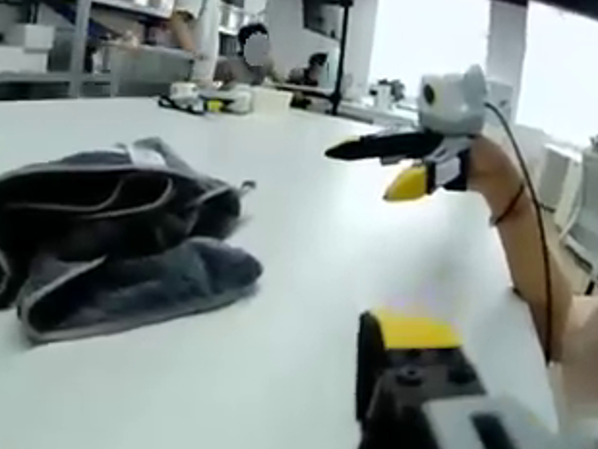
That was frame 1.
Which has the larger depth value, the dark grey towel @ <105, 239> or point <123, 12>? point <123, 12>
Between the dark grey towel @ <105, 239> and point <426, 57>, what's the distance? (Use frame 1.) about 237.2 in
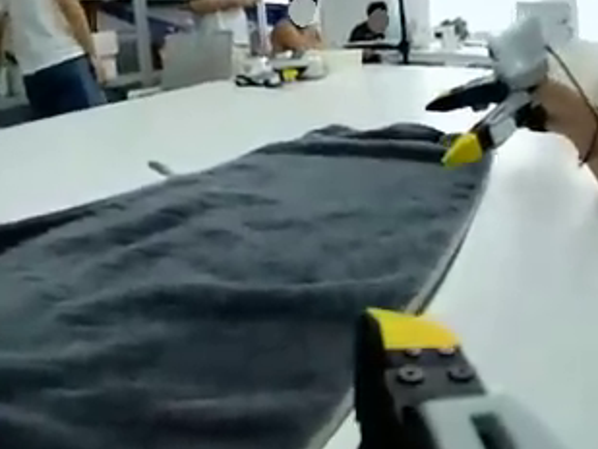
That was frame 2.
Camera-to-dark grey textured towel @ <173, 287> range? about 10.8 in
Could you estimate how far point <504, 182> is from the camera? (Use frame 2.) about 18.4 in
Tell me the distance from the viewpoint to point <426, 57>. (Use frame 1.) about 214.2 in
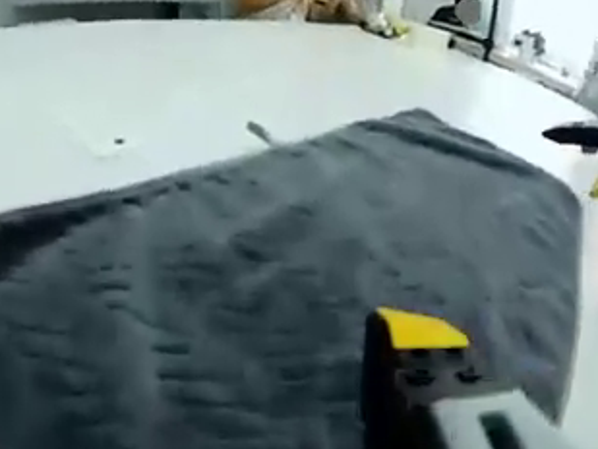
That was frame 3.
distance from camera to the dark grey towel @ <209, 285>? about 8.4 in
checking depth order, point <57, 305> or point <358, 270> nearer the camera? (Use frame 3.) point <57, 305>
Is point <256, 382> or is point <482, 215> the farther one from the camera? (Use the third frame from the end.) point <482, 215>
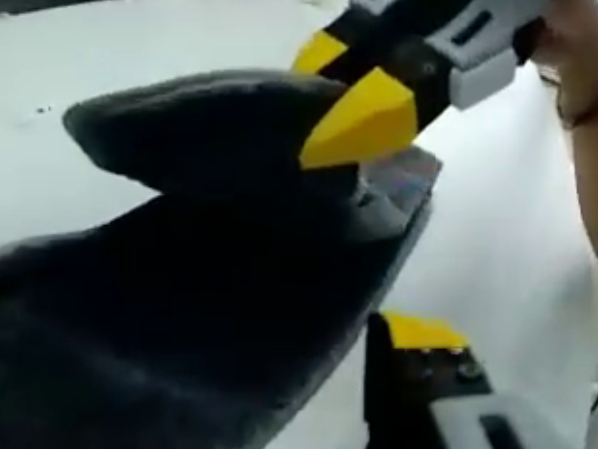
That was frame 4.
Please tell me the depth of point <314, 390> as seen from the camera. about 8.1 in
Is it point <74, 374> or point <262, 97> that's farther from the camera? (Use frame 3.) point <262, 97>
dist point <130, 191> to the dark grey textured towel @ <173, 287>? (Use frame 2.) about 8.8 in
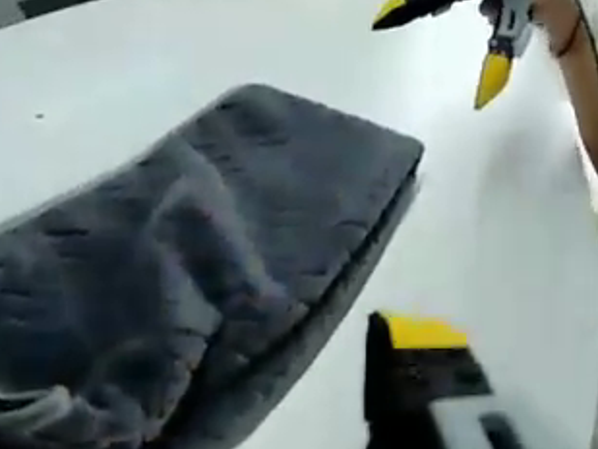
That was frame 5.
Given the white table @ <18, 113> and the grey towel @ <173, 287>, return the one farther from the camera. the white table
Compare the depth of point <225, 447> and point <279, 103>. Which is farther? point <279, 103>
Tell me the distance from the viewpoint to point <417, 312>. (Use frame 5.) about 9.8 in
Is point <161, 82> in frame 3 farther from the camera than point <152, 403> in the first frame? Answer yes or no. yes
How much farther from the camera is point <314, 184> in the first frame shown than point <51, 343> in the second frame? 20.5 in
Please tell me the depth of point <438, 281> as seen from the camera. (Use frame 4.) about 11.5 in
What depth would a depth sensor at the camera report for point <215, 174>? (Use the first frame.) about 26.0 in
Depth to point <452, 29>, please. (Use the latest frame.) about 30.1 in
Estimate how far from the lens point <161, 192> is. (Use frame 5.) about 9.8 in
